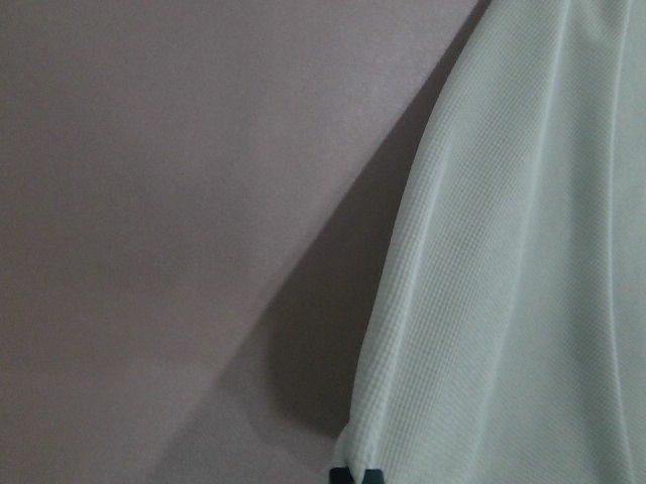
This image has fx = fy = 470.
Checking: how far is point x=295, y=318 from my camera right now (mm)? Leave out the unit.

204

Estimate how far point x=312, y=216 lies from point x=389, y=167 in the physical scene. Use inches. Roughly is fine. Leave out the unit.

2

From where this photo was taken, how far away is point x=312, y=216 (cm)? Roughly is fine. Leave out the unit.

21

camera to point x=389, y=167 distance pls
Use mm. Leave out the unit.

224

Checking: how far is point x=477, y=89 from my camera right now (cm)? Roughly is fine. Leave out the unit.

24

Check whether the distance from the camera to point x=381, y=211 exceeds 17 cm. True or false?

True.

